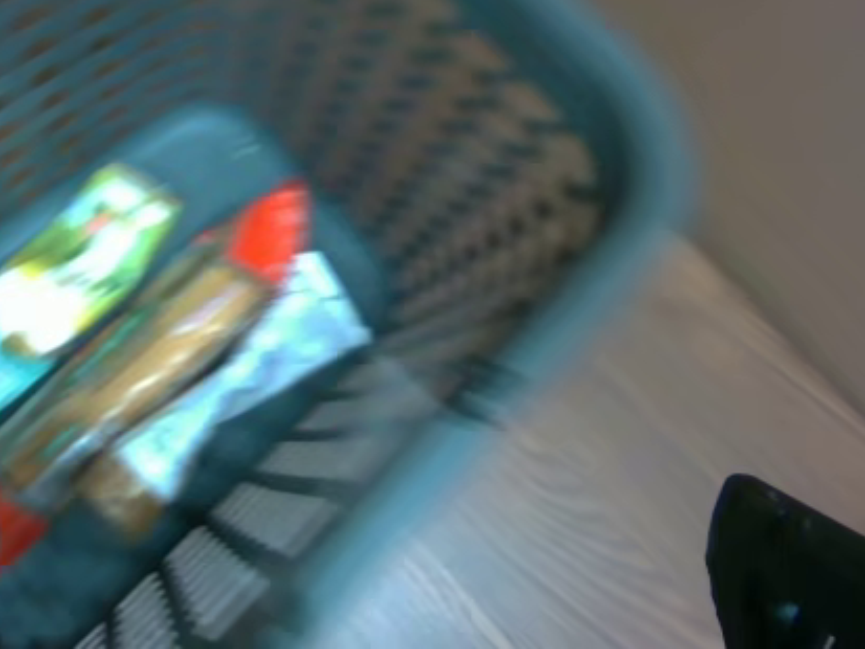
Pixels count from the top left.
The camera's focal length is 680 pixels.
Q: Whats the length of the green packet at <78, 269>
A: It's 136 millimeters long.
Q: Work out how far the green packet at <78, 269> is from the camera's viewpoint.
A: The camera is 432 millimeters from the green packet at <78, 269>.
